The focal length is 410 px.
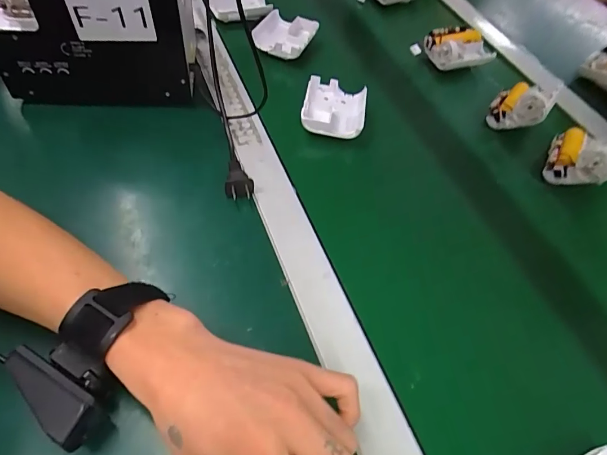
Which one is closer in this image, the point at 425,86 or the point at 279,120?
the point at 279,120

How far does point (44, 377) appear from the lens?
24.9 centimetres

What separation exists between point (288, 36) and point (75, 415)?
1.635 ft

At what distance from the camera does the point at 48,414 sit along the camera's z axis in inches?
9.44

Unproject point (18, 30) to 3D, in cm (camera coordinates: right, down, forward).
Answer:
(-25.8, -17.8, 37.3)

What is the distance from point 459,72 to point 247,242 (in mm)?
393

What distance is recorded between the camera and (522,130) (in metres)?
0.528

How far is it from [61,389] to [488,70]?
603 millimetres

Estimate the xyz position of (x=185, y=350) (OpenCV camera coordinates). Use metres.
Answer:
(-0.072, 0.075, 0.252)

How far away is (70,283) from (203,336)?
0.089 metres

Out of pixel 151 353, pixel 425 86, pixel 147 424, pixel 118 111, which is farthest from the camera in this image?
pixel 425 86

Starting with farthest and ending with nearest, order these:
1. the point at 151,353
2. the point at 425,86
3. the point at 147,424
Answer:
1. the point at 425,86
2. the point at 147,424
3. the point at 151,353

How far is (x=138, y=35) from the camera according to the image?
0.384 metres

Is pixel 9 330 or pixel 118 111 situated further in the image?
pixel 118 111

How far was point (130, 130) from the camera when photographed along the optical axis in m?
0.465

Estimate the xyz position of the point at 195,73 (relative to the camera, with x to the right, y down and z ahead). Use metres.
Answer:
(-0.118, -0.168, 0.450)

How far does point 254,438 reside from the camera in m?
0.205

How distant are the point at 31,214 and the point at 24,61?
18.8 centimetres

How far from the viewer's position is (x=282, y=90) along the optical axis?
0.543 m

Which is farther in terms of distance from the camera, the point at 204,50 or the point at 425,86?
the point at 425,86

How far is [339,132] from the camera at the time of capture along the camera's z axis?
1.493 feet

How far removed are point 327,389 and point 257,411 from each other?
5.8 cm

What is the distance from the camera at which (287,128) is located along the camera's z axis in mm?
472
